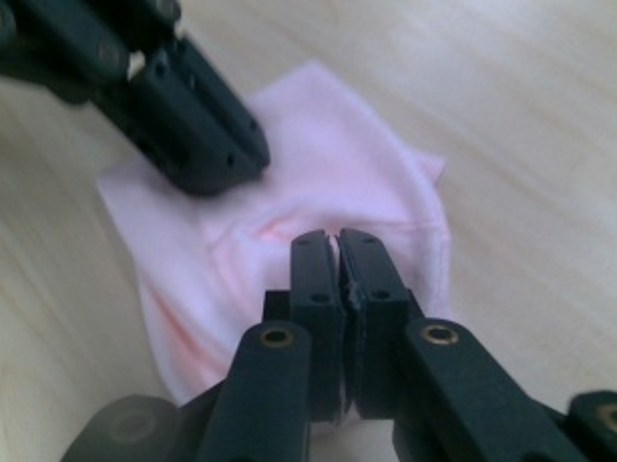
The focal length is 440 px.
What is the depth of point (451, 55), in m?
0.179
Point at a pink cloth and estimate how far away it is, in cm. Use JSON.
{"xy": [346, 179], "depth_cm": 12.0}
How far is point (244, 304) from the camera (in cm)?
10.5
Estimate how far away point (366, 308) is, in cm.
6.5
